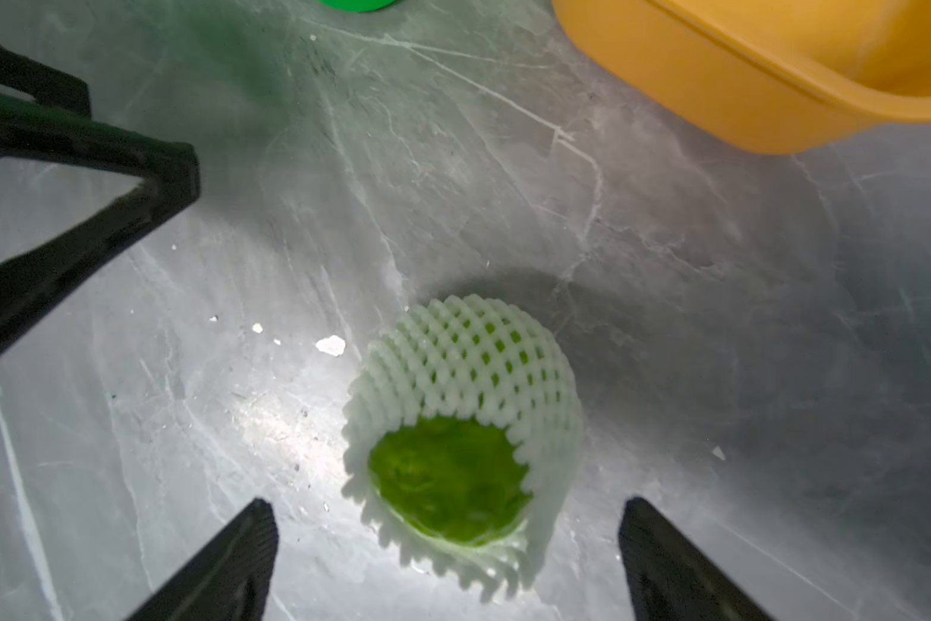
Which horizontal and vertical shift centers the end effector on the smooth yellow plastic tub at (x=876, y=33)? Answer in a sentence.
Translate 18.8 centimetres to the right and 10.5 centimetres up.
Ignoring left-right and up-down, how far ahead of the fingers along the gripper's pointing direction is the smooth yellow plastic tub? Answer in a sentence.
It's 14.0 centimetres.
